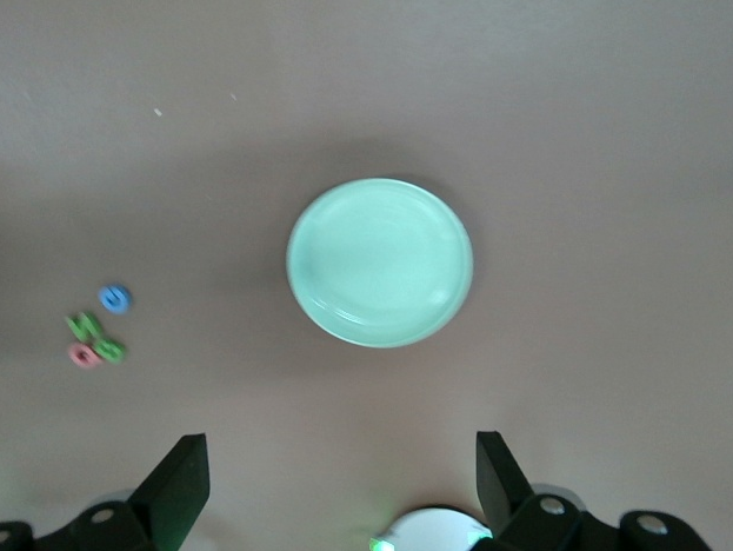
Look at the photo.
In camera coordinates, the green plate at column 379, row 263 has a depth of 20.4 inches.
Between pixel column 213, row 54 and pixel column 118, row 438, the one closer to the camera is pixel column 213, row 54.
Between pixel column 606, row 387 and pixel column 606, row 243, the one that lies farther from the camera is pixel column 606, row 387.
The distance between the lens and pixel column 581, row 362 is 22.2 inches.
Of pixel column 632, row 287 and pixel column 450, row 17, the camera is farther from pixel column 632, row 287.
